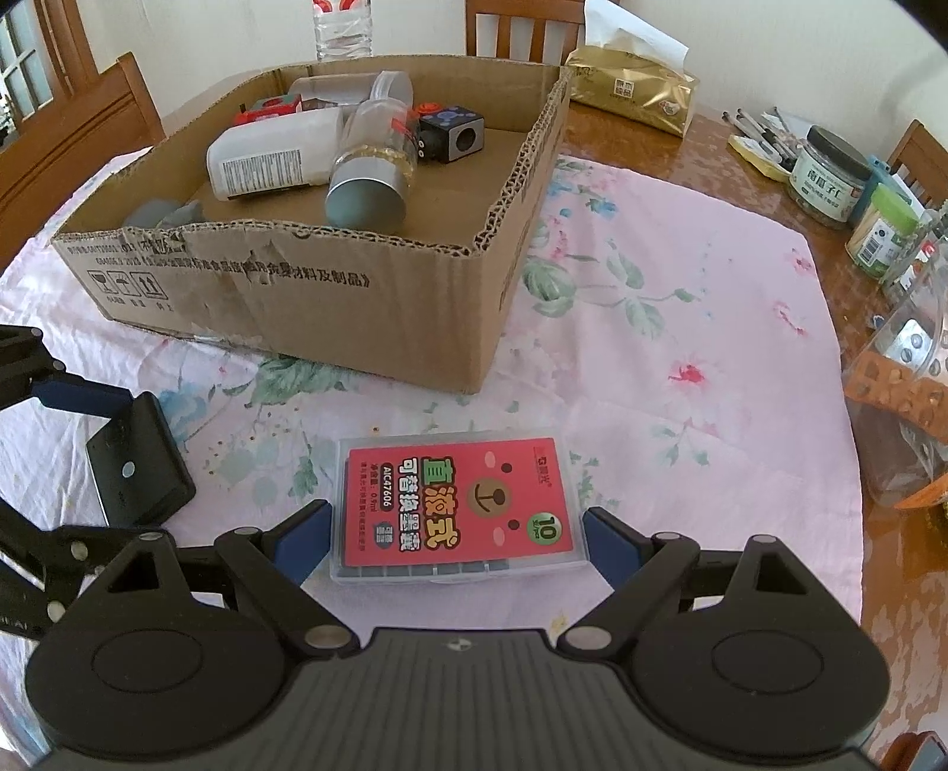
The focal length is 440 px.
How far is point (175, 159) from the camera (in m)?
0.224
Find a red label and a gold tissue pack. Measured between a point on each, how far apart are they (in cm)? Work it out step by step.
Red label: at (468, 502), depth: about 13.6 cm
Gold tissue pack: at (633, 86), depth: about 31.3 cm
Difference across the image: about 36.9 cm
Depth difference = 31.3 - 13.6 = 17.7 cm
Distance = sqrt(difference across the image^2 + depth difference^2) = sqrt(36.9^2 + 17.7^2) = 40.9 cm
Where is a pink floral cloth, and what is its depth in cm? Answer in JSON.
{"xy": [669, 333], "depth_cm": 20.1}
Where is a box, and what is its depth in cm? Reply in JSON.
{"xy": [416, 306], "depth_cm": 13.6}
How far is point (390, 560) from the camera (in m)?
0.125
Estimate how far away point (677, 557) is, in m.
0.081
